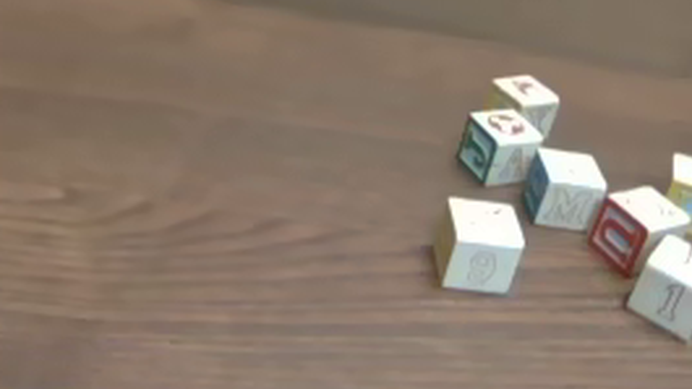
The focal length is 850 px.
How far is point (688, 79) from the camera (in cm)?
63.2
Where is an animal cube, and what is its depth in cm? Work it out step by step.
Position in the image: (479, 238)
Endpoints: (473, 291), (484, 202)
Span in the image = sqrt((484 - 473)^2 + (291 - 202)^2) = 90 px
Real span ≈ 3.9 cm
Distance = focal length * real span / span in the image = 850 * 3.9 / 90 = 36.8 cm
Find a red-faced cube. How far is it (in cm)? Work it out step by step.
Position in the image: (641, 217)
Endpoints: (604, 255), (663, 196)
Span in the image = sqrt((663 - 604)^2 + (255 - 196)^2) = 83 px
Real span ≈ 4.0 cm
Distance = focal length * real span / span in the image = 850 * 4.0 / 83 = 41.0 cm
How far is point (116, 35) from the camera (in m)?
0.529
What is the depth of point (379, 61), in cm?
56.3
